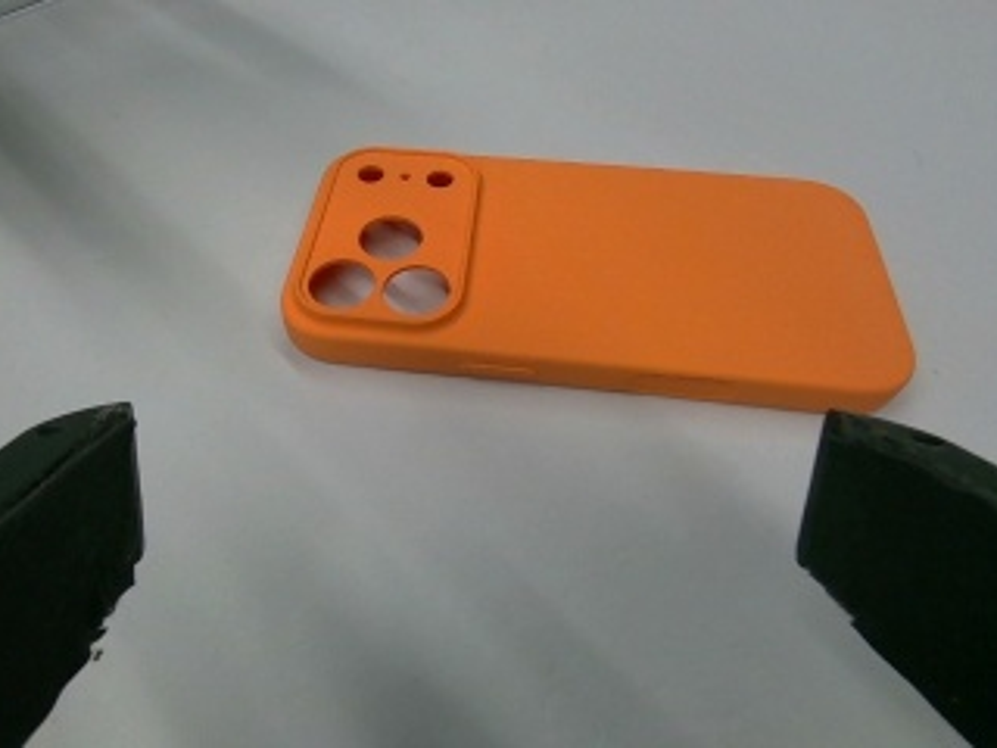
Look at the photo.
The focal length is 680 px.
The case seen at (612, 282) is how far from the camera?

about 17.2 centimeters

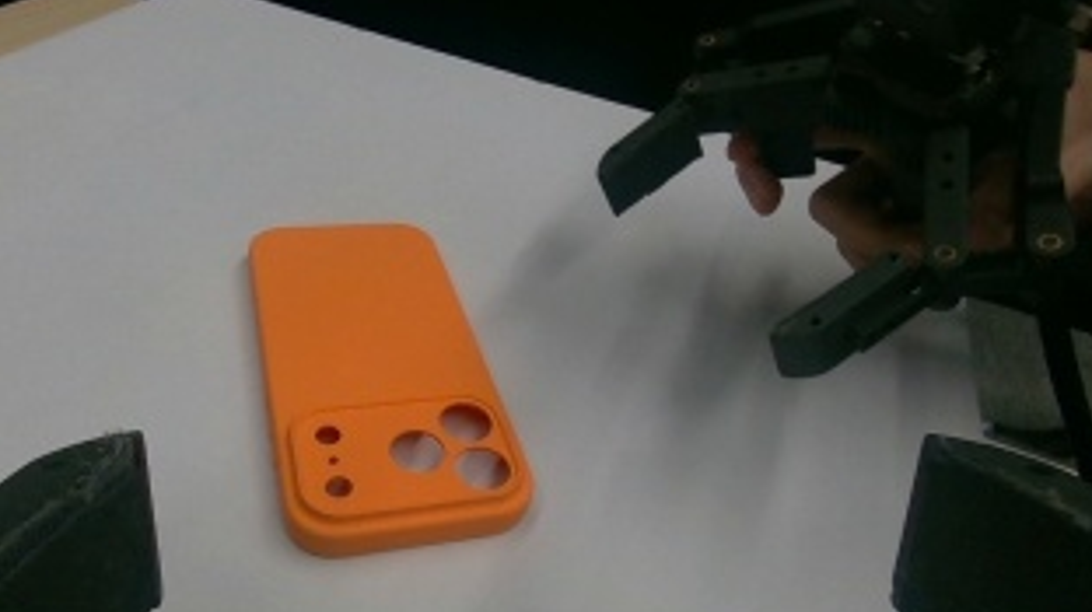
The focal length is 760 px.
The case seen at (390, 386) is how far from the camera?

about 25.1 centimeters

